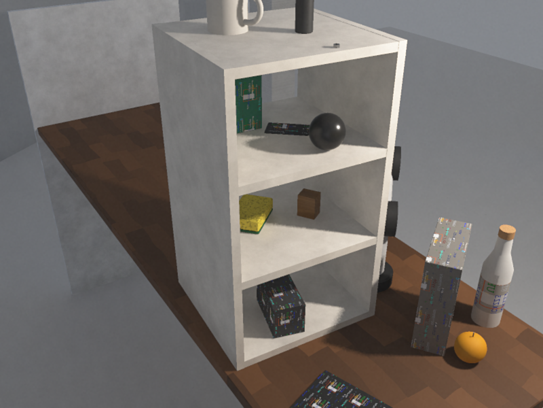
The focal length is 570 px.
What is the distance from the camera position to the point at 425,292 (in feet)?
3.54

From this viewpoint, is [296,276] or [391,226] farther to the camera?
[296,276]

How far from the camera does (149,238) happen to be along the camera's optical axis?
59.03 inches

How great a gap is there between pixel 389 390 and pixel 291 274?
14.81 inches

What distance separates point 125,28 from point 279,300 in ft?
4.81

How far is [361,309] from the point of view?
1230mm

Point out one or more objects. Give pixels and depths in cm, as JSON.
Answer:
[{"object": "card", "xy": [287, 128], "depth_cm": 110.7}, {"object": "box", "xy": [282, 306], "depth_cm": 112.7}, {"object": "bottle", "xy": [494, 281], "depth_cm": 114.5}, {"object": "sponge", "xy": [254, 213], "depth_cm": 114.8}]

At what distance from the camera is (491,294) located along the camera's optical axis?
116.2 centimetres

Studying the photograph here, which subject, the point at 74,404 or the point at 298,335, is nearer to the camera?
the point at 298,335

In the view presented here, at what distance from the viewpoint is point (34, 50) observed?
79.79 inches

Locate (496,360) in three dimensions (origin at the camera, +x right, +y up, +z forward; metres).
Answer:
(0.447, -0.311, 1.124)

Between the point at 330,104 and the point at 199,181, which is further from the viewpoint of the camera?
the point at 330,104

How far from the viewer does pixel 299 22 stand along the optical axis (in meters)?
0.97

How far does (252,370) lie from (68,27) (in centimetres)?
152.8

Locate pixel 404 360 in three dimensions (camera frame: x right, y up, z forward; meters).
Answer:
(0.263, -0.311, 1.124)

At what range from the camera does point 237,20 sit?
96.2cm

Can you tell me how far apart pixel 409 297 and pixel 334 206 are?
0.916ft

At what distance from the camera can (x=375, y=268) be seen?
1170 millimetres
